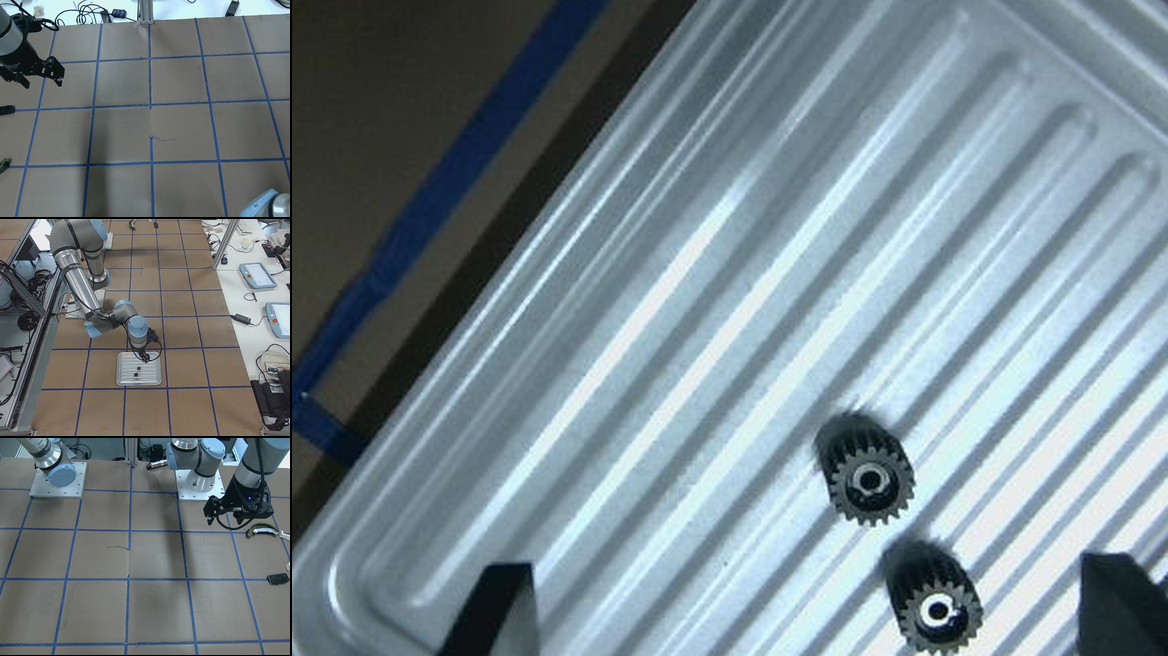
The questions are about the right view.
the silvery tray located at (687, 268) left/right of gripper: Left
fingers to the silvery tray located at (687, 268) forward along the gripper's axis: 7.7 cm
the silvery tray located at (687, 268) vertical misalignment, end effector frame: Up by 4.4 cm
